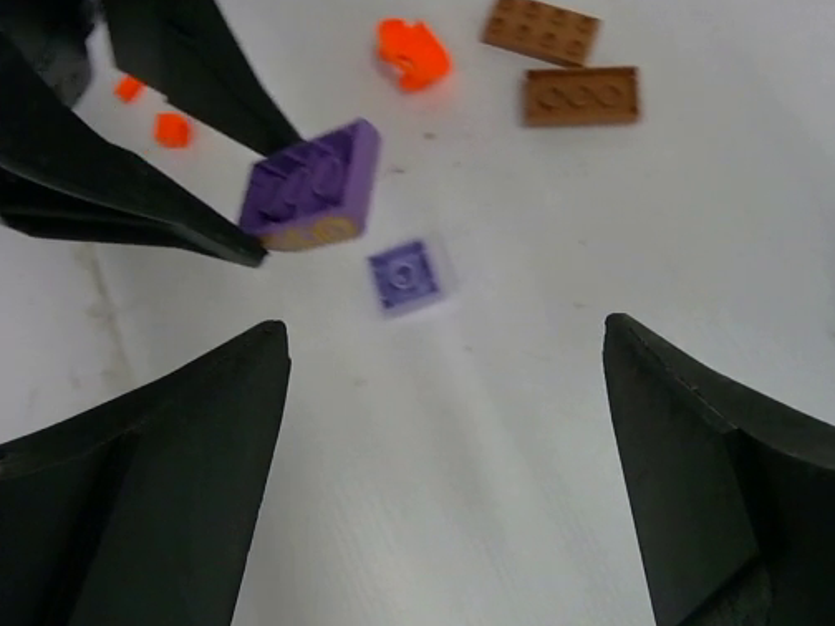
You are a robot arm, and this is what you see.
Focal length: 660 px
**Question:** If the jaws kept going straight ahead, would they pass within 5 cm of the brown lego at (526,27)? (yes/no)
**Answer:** No.

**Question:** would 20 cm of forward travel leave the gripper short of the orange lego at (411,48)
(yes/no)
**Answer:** Yes.

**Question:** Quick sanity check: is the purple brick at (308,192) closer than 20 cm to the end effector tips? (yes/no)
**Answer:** Yes.

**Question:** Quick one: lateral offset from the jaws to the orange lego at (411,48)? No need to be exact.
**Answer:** Left: 3 cm.

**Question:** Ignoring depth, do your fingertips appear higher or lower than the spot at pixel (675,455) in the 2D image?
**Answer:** Higher.

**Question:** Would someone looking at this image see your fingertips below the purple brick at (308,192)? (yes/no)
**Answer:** Yes.

